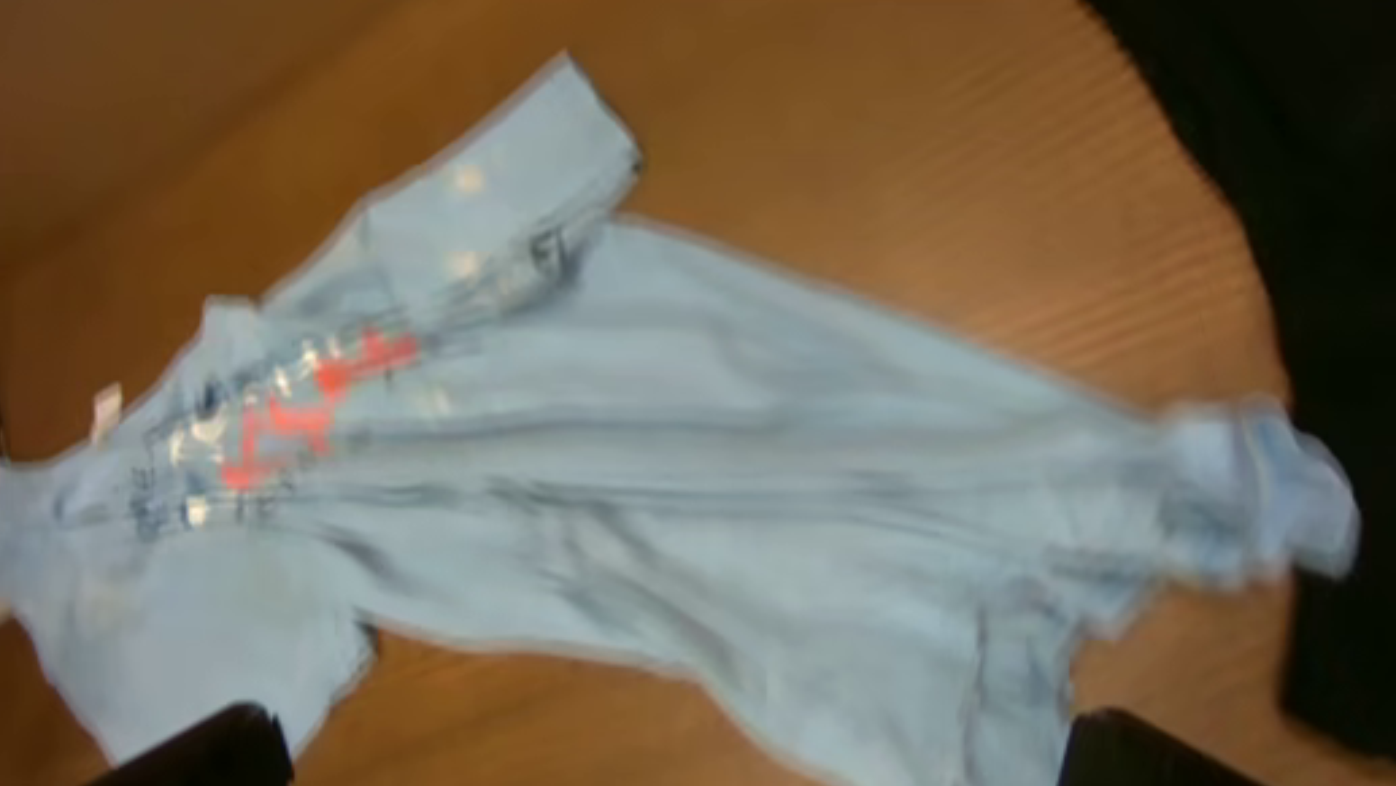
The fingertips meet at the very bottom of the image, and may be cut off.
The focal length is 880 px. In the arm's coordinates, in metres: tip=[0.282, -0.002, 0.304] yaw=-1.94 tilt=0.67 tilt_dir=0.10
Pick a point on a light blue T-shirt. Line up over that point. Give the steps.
Light blue T-shirt: at (546, 436)
Spot straight below the gripper: (917, 620)
Gap right in the picture ≈ -0.192 m
Gap up in the picture ≈ 0.093 m
Picture right, in the arm's axes = (cos(yaw), sin(yaw)) = (cos(-1.94), sin(-1.94)) = (-0.361, -0.933)
Picture up, in the arm's axes = (-sin(yaw), cos(yaw)) = (0.933, -0.361)
Move = gap right × picture right + gap up × picture up = -0.192 × (-0.361, -0.933) + 0.093 × (0.933, -0.361) = (0.156, 0.146) m
Goal = tip + move = (0.282, -0.002) + (0.156, 0.146) = (0.438, 0.144) m
Length of the move = √(0.156² + 0.146²) = 0.214 m
Lined up before the move (within 0.02 m)? 0.214 ≥ 0.02, so no
